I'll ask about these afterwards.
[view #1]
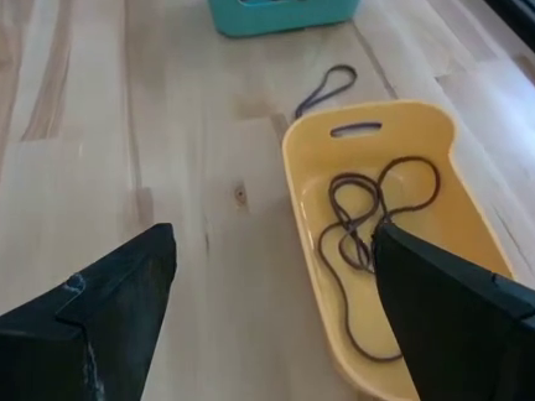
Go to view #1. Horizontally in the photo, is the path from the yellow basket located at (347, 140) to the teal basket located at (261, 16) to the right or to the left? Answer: left
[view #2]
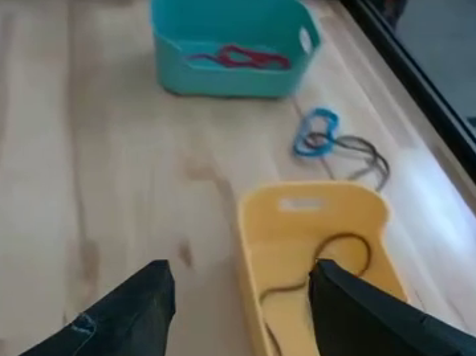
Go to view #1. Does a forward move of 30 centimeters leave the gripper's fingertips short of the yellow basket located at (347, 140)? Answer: no
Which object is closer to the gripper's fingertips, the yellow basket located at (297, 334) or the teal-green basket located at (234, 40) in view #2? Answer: the yellow basket
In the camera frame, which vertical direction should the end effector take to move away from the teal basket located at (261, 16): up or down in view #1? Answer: down
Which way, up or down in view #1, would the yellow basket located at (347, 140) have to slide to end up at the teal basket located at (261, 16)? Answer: up
